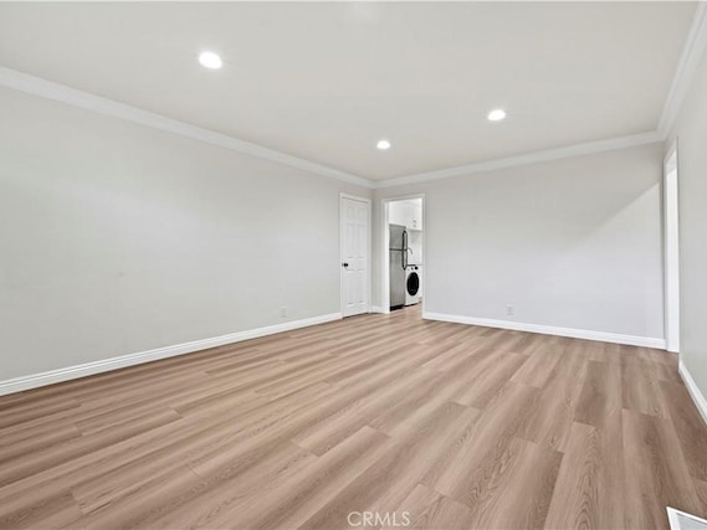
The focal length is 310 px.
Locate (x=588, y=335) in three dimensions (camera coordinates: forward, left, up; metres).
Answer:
(3.94, -2.99, -0.90)

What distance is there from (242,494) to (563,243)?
14.6ft

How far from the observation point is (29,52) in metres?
2.25

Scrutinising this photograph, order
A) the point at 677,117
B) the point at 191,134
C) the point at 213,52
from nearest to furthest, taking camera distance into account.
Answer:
the point at 213,52 → the point at 677,117 → the point at 191,134

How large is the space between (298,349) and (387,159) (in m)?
2.96

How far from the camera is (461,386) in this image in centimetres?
253

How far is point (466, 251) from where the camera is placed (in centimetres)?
494

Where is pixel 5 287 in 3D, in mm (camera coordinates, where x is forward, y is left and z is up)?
(2463, 2697, -173)

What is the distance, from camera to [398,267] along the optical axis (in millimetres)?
6581

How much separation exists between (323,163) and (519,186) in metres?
2.91

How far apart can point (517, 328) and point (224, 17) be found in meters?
4.73

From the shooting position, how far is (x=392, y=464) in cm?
158

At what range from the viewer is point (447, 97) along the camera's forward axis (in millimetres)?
2800

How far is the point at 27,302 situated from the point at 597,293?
19.2 ft

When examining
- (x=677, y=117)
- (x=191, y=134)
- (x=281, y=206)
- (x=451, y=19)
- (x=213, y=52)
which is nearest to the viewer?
(x=451, y=19)

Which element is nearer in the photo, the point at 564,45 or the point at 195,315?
the point at 564,45

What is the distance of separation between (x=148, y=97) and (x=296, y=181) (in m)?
2.09

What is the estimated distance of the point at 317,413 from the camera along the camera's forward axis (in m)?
2.11

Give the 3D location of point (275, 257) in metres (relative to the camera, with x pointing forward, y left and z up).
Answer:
(4.40, 1.10, 0.11)

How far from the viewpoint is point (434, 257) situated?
17.3 ft

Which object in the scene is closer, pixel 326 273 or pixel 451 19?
pixel 451 19

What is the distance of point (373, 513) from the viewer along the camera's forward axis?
1.28 metres

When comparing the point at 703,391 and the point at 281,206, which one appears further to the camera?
the point at 281,206
